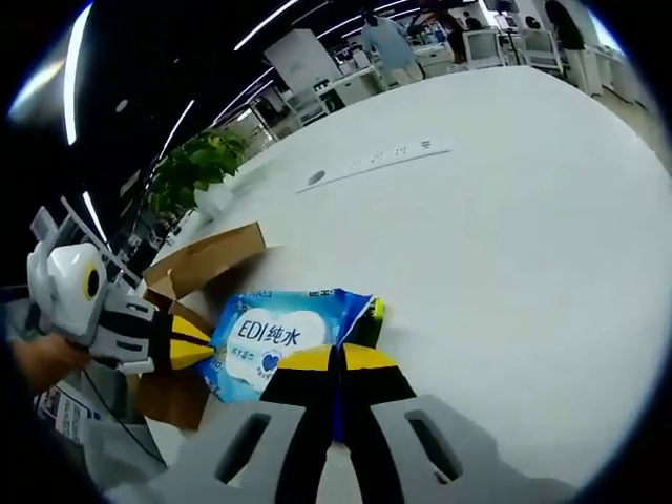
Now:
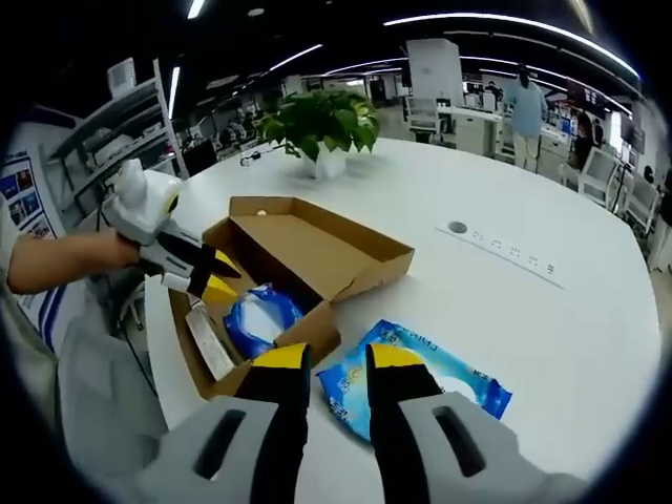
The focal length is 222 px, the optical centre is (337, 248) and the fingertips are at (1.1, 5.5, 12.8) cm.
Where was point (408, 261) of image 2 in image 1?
[258, 237]
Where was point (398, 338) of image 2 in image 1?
[247, 305]
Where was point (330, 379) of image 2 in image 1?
[206, 365]
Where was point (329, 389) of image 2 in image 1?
[205, 373]
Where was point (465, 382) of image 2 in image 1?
[306, 309]
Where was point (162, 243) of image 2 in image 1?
[106, 325]
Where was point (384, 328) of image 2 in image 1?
[235, 303]
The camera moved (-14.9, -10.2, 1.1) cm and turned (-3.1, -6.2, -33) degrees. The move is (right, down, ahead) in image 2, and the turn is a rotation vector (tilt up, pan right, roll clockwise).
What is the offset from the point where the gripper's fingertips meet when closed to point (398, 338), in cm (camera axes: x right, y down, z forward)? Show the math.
In image 1: (247, 305)
Lens distortion: too large to triangulate
Estimated depth ≈ 21.5 cm
Right of the camera ≈ 6.5 cm
Down from the camera ≈ 9.6 cm
Offset = (right, down, depth) - fingertips = (6.5, 9.6, 21.5) - (1.1, 5.5, 12.8) = (5.4, 4.1, 8.7) cm
Between the fingers? no
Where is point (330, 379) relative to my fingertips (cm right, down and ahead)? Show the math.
In image 1: (206, 365)
Lens distortion: too large to triangulate
Estimated depth ≈ 18.1 cm
Right of the camera ≈ -0.6 cm
Down from the camera ≈ 12.3 cm
Offset = (right, down, depth) - fingertips = (-0.6, 12.3, 18.1) - (1.1, 5.5, 12.8) = (-1.7, 6.8, 5.3) cm
Between the fingers? no
